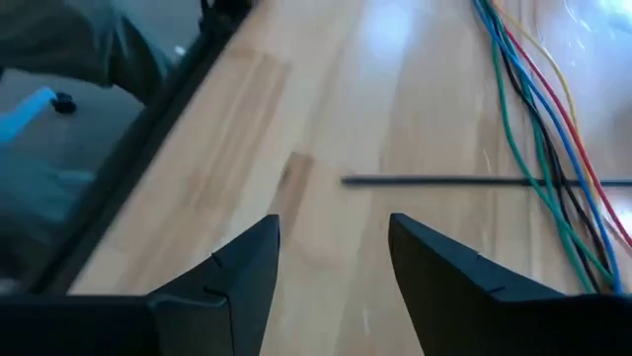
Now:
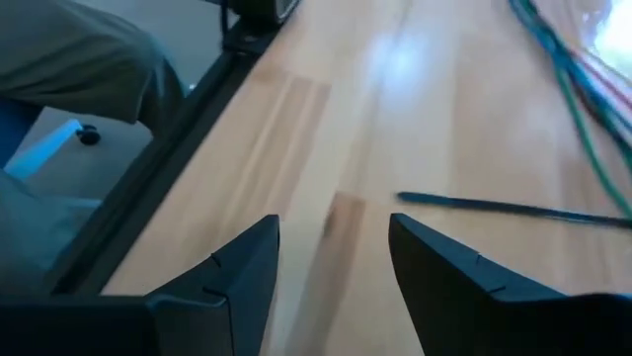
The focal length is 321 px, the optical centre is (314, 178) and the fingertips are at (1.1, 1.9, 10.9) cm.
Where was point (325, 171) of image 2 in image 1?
[284, 136]
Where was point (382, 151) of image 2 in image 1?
[332, 121]
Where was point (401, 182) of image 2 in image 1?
[343, 157]
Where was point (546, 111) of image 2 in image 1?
[476, 86]
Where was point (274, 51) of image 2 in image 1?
[245, 31]
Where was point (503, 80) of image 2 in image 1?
[445, 58]
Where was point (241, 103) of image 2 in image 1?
[214, 79]
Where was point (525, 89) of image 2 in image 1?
[463, 66]
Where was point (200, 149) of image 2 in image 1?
[181, 121]
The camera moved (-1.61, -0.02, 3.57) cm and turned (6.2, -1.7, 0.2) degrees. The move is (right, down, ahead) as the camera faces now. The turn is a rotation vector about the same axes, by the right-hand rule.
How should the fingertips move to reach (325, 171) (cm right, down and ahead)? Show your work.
In image 1: (284, 136)
Lens distortion: small
Without the rotation = (284, 136) rotated by (-6.2, 1.7, -0.2) degrees = (294, 171)
Disparity in x = 294 - 325 = -31 px
Pixels from centre = 294 - 314 = -20 px
Depth = (focal length * move right - pixels from centre * move ahead) / disparity = (321 * (-1.61) - (-20) * 3.57) / (-31) = (-516.81 - (-71.4)) / (-31) = -445.41 / (-31) = 14.4 cm
Right of the camera = (x - centre x) * depth / focal length = (325 - 314) * 14.4 / 321 = 0.5 cm
Down from the camera = (y - centre y) * depth / focal length = (171 - 178) * 14.4 / 321 = -0.3 cm
Offset = (right, down, depth) - fingertips = (0.5, -0.3, 14.4) - (1.1, 1.9, 10.9) = (-0.6, -2.2, 3.5) cm
Is that point where the fingertips would close? no
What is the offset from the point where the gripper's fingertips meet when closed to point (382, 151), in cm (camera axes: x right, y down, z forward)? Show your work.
In image 1: (332, 121)
Lens distortion: small
Without the rotation = (332, 121) rotated by (-6.2, 1.7, -0.2) degrees = (341, 156)
Disparity in x = 341 - 382 = -41 px
Pixels from centre = 341 - 314 = 27 px
Depth = (focal length * move right - pixels from centre * move ahead) / disparity = (321 * (-1.61) - 27 * 3.57) / (-41) = (-516.81 - 96.39) / (-41) = -613.2 / (-41) = 15.0 cm
Right of the camera = (x - centre x) * depth / focal length = (382 - 314) * 15.0 / 321 = 3.2 cm
Down from the camera = (y - centre y) * depth / focal length = (151 - 178) * 15.0 / 321 = -1.3 cm
Offset = (right, down, depth) - fingertips = (3.2, -1.3, 15.0) - (1.1, 1.9, 10.9) = (2.1, -3.2, 4.1) cm
Is that point where the fingertips would close? no
